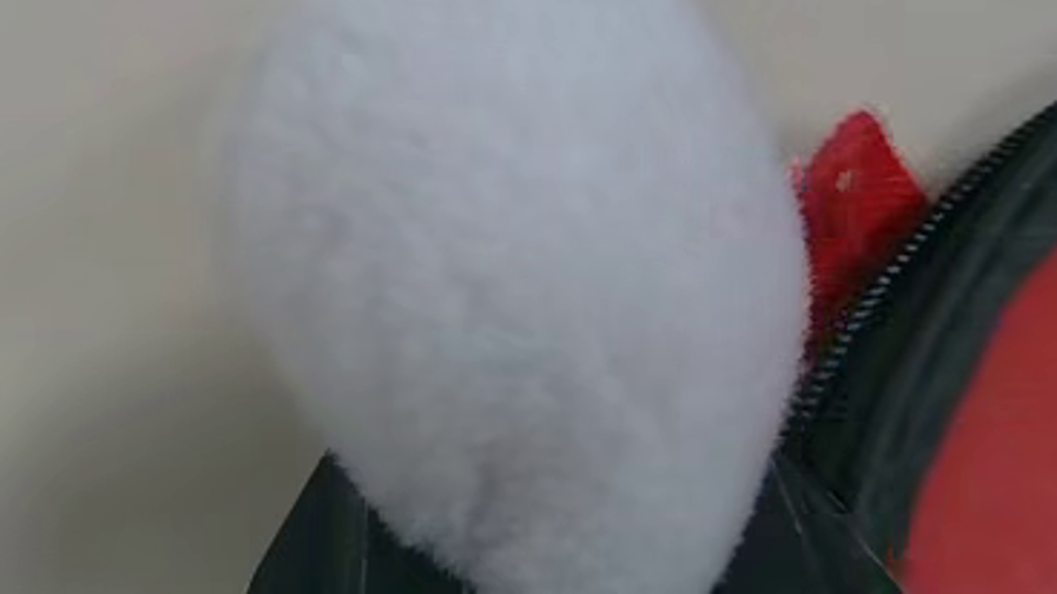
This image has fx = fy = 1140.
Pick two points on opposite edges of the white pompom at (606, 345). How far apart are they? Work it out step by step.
True size ≈ 3.1 cm
Edges: (345, 470), (804, 251)
Size in the image = √((804 − 345)² + (470 − 251)²) = 509 px
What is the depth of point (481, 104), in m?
0.063
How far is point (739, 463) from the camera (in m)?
0.065
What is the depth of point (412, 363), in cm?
6.2
